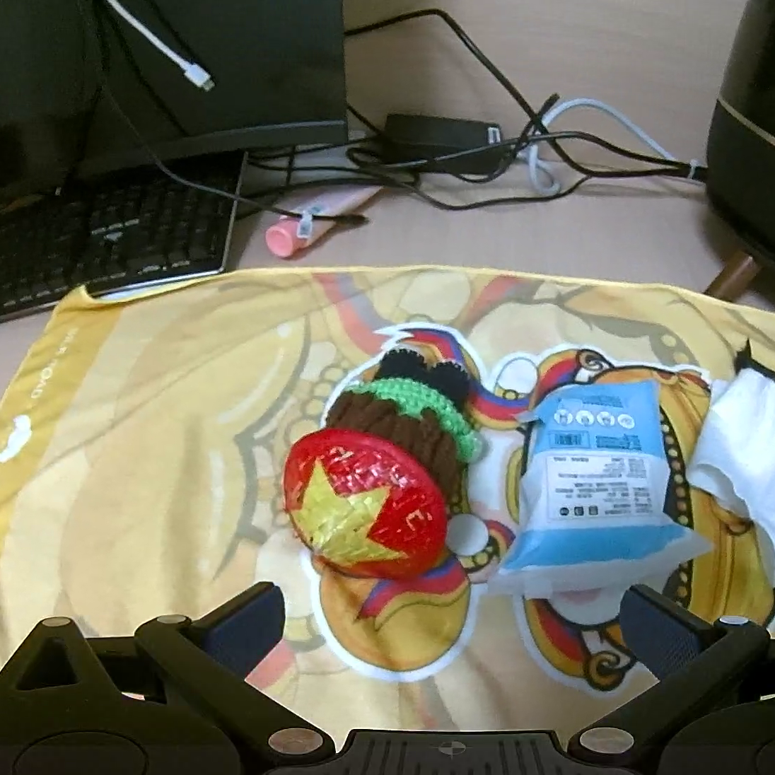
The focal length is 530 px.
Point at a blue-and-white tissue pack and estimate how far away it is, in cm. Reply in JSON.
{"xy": [599, 481], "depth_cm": 22.0}
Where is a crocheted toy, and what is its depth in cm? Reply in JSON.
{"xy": [394, 467], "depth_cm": 20.0}
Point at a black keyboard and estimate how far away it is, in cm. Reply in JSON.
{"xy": [76, 255], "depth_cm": 33.8}
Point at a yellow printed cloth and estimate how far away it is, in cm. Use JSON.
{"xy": [132, 432], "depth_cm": 27.9}
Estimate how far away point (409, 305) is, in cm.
33.9
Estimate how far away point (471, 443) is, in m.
0.254
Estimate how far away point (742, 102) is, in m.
0.255
